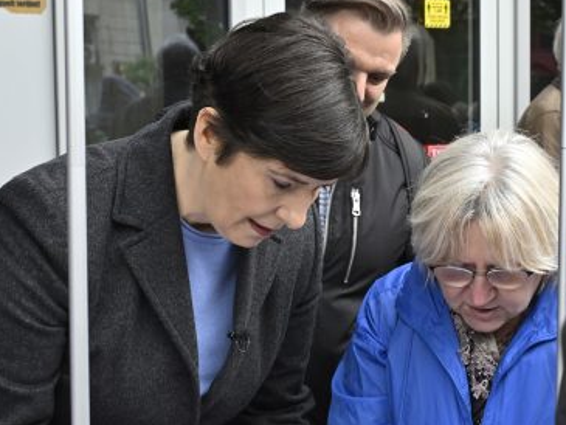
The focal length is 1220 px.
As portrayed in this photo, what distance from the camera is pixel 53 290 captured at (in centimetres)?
179

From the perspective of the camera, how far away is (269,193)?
1920 mm

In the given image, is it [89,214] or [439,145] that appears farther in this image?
[439,145]

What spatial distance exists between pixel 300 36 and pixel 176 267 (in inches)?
16.0

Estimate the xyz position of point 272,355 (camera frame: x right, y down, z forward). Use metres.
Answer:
(-0.02, 0.25, 2.09)

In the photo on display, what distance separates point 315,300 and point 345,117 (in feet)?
1.47

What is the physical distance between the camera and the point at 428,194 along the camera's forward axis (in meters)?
2.30

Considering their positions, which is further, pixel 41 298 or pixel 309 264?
pixel 309 264

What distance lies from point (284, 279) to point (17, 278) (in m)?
0.49

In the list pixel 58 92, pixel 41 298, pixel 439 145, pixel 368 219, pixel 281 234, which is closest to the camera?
pixel 41 298

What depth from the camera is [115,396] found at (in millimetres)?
1887

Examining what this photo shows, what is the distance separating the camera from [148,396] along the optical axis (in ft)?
6.23

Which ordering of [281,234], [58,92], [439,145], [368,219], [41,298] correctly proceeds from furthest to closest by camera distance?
[439,145]
[58,92]
[368,219]
[281,234]
[41,298]

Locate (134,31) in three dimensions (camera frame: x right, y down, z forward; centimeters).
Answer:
(-46, -56, 384)

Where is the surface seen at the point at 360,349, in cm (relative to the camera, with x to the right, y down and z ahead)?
(14, 25, 225)

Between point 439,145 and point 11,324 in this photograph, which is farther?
point 439,145

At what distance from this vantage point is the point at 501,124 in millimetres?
4867

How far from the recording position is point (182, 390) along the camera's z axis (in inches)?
75.5

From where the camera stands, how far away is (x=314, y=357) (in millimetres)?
2621

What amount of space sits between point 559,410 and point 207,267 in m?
1.08

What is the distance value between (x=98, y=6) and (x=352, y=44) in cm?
124

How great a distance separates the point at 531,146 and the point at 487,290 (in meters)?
0.35

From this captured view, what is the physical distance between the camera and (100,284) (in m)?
1.86
